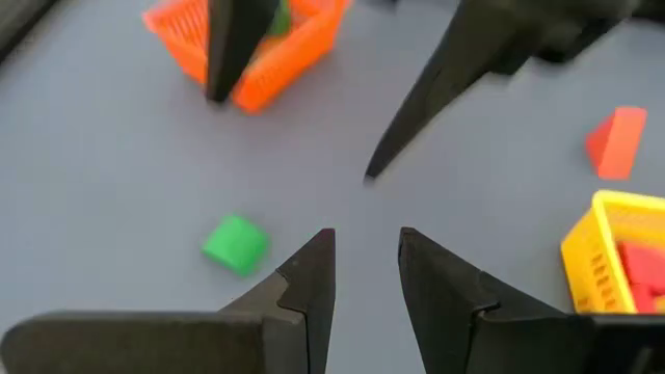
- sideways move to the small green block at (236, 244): Left: 3.1 in.
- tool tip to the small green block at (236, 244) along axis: 4.3 in.
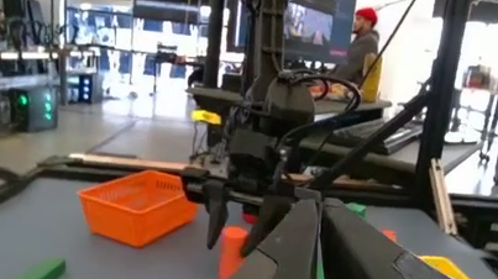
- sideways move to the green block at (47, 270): Left: 10.0 in.
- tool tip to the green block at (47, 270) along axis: 10.1 in.
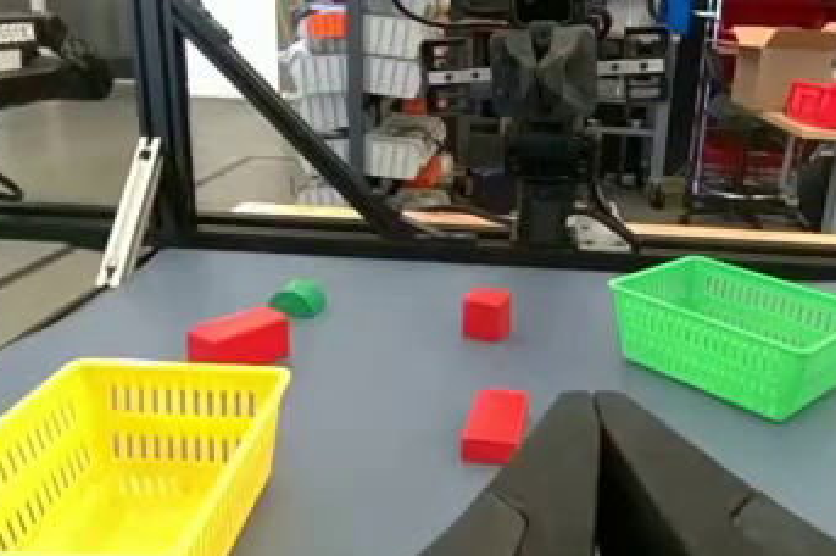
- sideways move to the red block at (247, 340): Left: 7.2 in.
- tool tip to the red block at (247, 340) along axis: 14.3 in.
